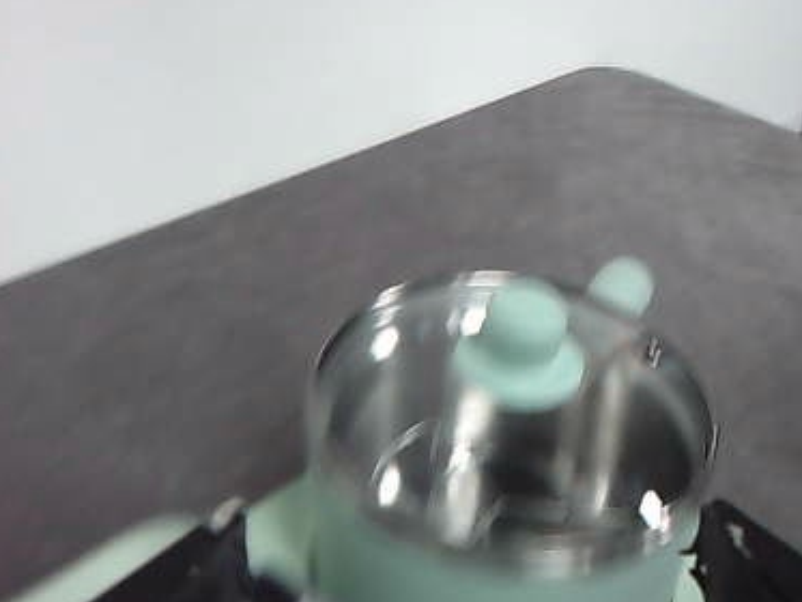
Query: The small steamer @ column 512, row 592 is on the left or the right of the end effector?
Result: right
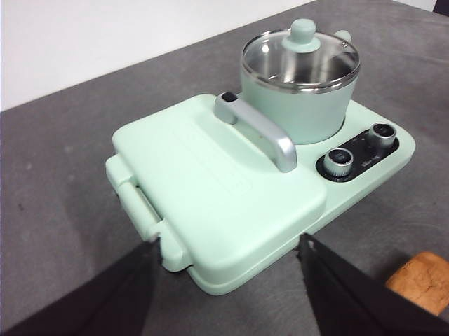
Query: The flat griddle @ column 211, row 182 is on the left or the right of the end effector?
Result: left
